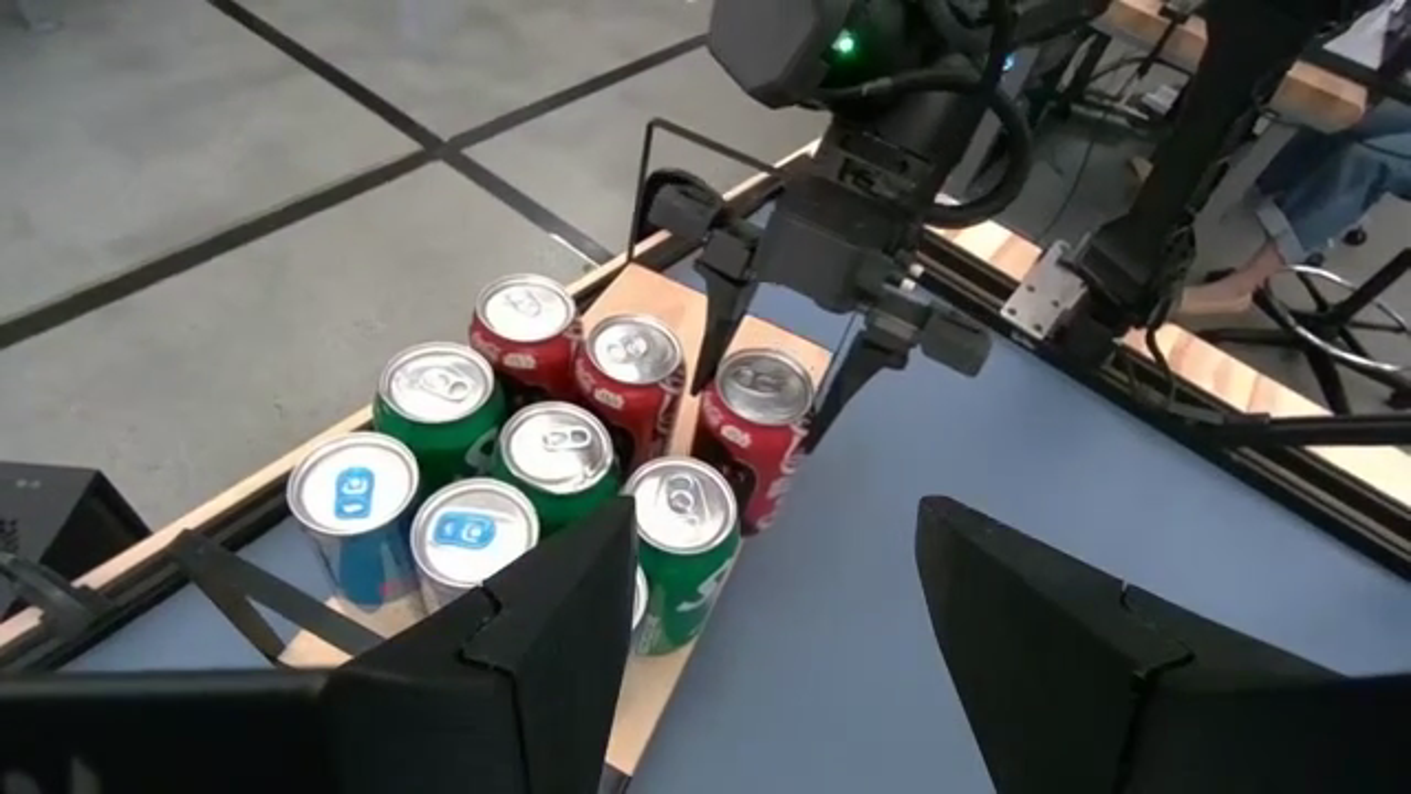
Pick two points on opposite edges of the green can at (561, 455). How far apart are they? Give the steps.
True span ≈ 5.2 cm
Endpoints: (521, 487), (601, 425)
Span in pixels = √((601 − 521)² + (487 − 425)²) = 101 px
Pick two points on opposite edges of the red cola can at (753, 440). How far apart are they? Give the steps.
True span ≈ 5.8 cm
Endpoints: (696, 428), (800, 450)
Span in pixels = √((800 − 696)² + (450 − 428)²) = 106 px
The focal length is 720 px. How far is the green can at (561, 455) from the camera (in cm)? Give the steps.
Distance from the camera = focal length × true span ÷ span in pixels = 720 × 5.2 ÷ 101 = 37.1 cm
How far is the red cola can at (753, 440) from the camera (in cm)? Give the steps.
Distance from the camera = focal length × true span ÷ span in pixels = 720 × 5.8 ÷ 106 = 39.4 cm
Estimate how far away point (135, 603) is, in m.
0.419
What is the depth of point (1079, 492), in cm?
62.1
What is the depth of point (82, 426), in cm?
135.3
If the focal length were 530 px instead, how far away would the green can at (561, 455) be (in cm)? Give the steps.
Distance from the camera = focal length × true span ÷ span in pixels = 530 × 5.2 ÷ 101 = 27.3 cm
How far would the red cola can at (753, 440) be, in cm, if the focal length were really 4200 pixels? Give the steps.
Distance from the camera = focal length × true span ÷ span in pixels = 4200 × 5.8 ÷ 106 = 229.8 cm
